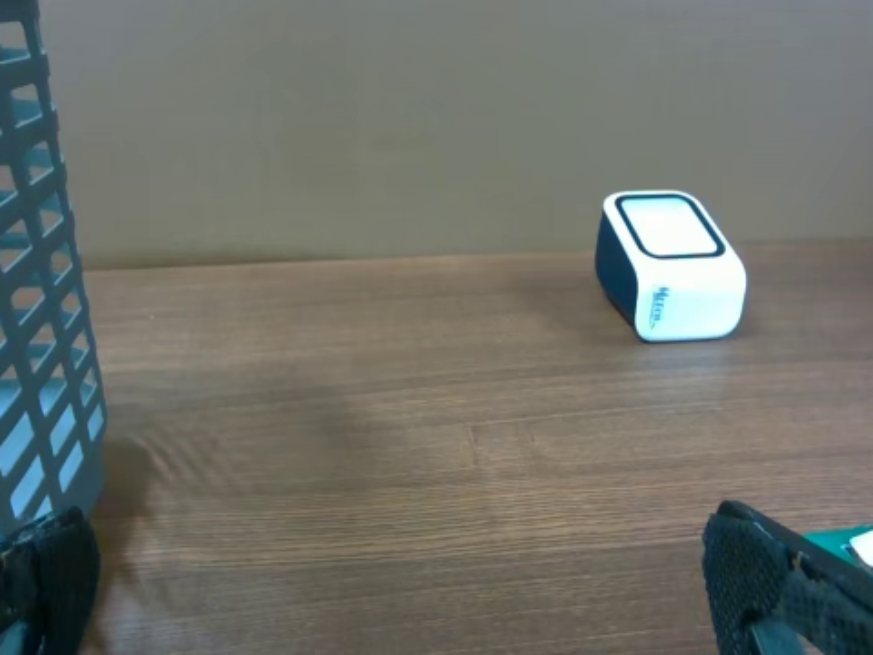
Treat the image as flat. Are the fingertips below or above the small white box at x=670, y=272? below
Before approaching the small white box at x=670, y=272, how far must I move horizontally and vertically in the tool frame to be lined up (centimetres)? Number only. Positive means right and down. 20.1, 8.6
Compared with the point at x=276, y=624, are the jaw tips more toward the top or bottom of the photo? top
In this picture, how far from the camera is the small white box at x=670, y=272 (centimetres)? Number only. 44.8
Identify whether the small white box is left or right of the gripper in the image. right
